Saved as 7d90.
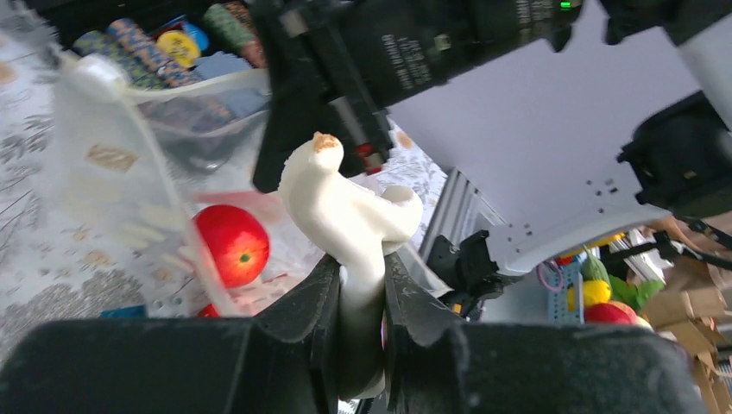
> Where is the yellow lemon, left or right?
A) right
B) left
A
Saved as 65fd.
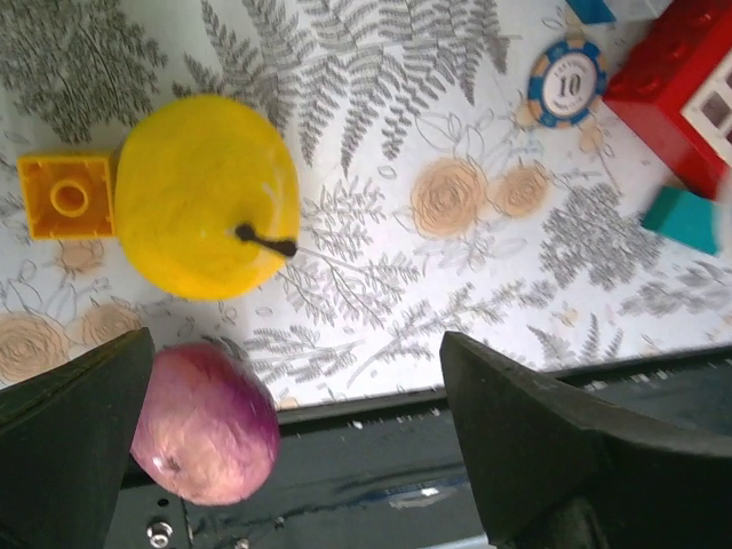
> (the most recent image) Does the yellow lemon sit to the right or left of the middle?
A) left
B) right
A
